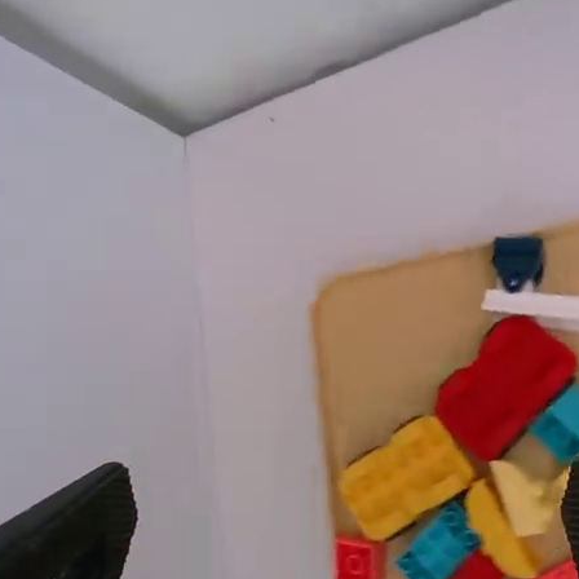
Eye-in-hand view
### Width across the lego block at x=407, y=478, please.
5.3 centimetres

